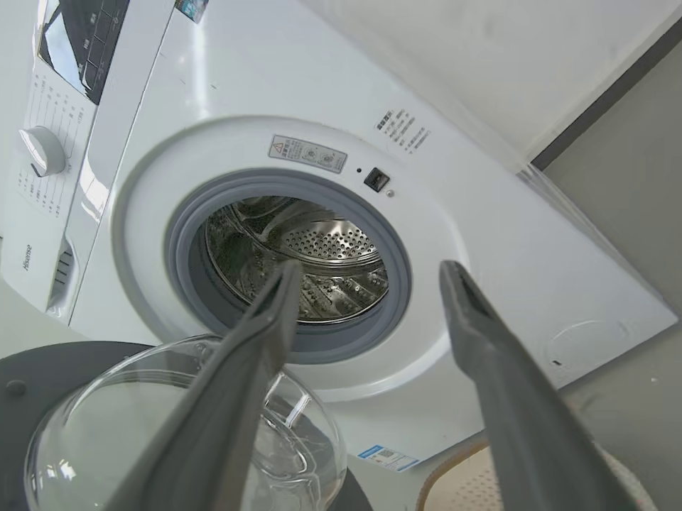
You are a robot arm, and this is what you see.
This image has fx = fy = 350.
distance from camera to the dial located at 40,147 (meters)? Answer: 0.380 m
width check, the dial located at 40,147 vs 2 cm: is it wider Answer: yes
